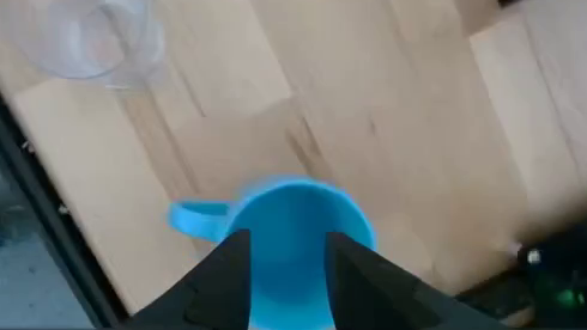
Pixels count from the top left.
<question>Do you see a blue mug anywhere?</question>
<answer>Yep</answer>
<question>Is distance camera to the spot at (20, 96) smaller than 390 mm?</question>
<answer>Yep</answer>
